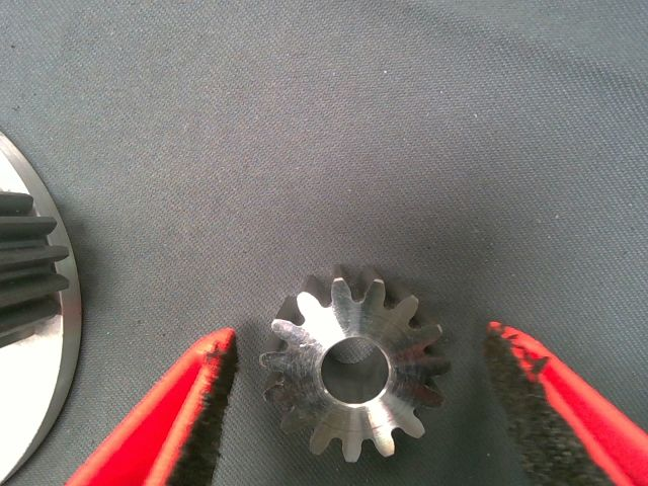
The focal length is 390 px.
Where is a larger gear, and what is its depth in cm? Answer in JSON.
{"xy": [300, 394], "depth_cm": 8.5}
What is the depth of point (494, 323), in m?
0.107
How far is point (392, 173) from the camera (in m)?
0.106
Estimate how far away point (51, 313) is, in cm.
9.9
